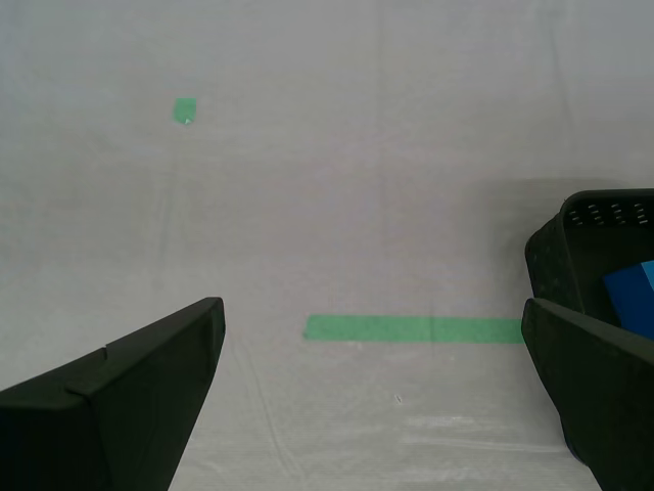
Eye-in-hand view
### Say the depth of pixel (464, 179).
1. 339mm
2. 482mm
1. 339mm

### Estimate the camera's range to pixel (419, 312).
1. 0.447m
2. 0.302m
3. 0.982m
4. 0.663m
2. 0.302m

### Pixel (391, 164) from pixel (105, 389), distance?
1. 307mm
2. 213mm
1. 307mm

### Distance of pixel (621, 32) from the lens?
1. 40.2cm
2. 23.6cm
1. 40.2cm

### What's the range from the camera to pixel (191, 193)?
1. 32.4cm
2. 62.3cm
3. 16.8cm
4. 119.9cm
1. 32.4cm

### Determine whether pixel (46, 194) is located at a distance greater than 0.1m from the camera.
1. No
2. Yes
2. Yes

